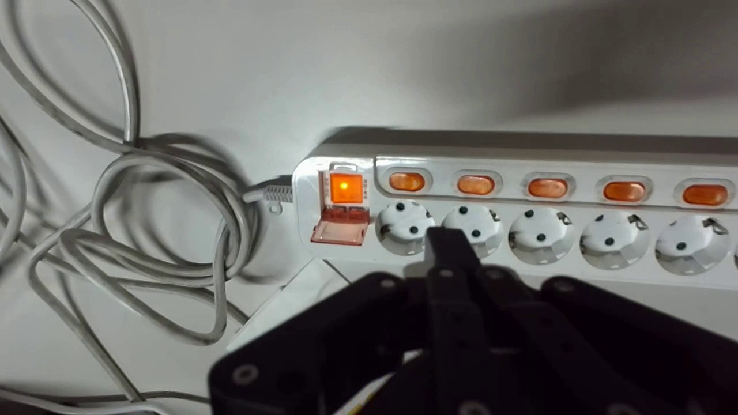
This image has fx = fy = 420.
(1) If you measured from the camera, would the spot at pixel (516, 188) or the spot at pixel (123, 276) be closer?
Solution: The spot at pixel (516, 188)
(2) Under 21 centimeters from the camera, the spot at pixel (215, 37)? True or false?
Solution: False
(3) How far is it from the spot at pixel (484, 179) over to the spot at pixel (123, 276)?
Solution: Approx. 32.3 centimeters
(4) Check whether the spot at pixel (606, 172) lies at a greater depth than the spot at pixel (455, 381). True or false?
Solution: True
(5) What distance separates the spot at pixel (364, 244) from the camera?
Solution: Approx. 28.1 centimeters
(6) From the camera, how far is the spot at pixel (484, 179)?
Solution: Approx. 25.7 centimeters
(7) how far is the spot at pixel (516, 188) from the spot at pixel (455, 381) in real life
Solution: Approx. 20.0 centimeters
